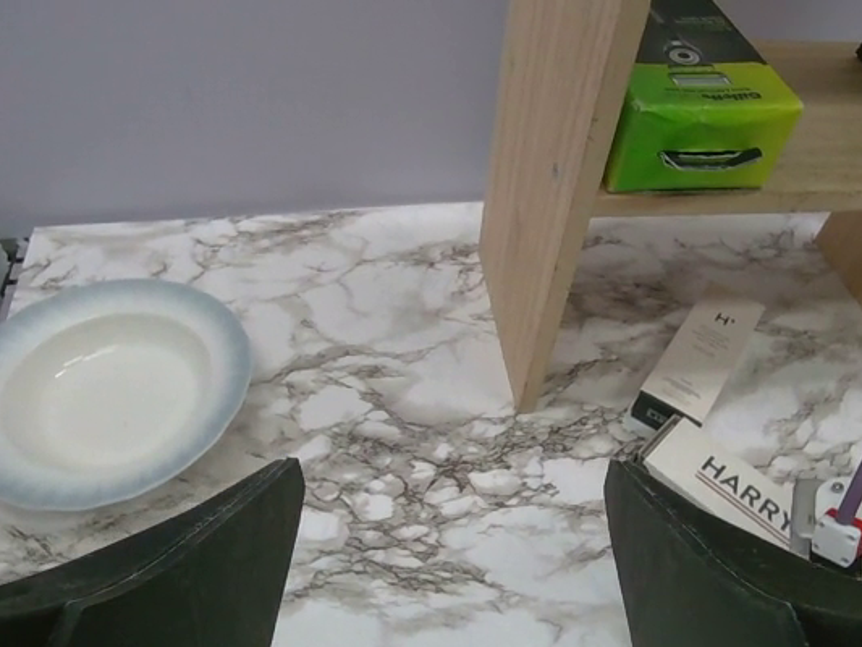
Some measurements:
the shelf board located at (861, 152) vs the slim box located at (710, 114) closer to fingers	The slim box.
